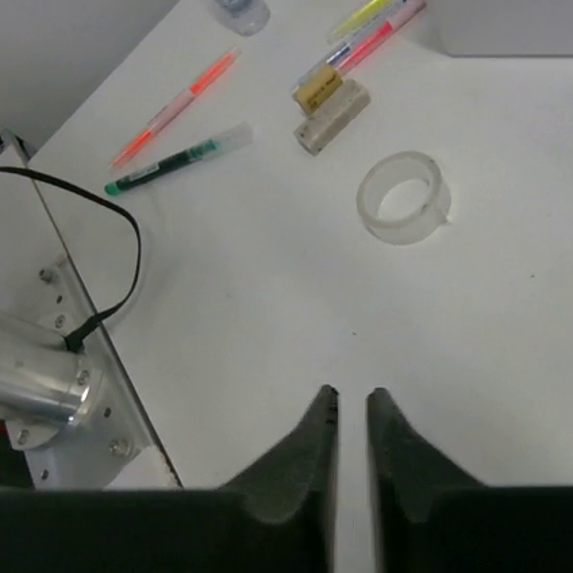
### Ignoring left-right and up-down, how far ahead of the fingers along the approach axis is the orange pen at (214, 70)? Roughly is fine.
14 in

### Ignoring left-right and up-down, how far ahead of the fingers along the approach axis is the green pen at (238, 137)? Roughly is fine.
11 in

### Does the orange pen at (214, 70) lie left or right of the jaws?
left

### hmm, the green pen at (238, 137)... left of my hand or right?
left

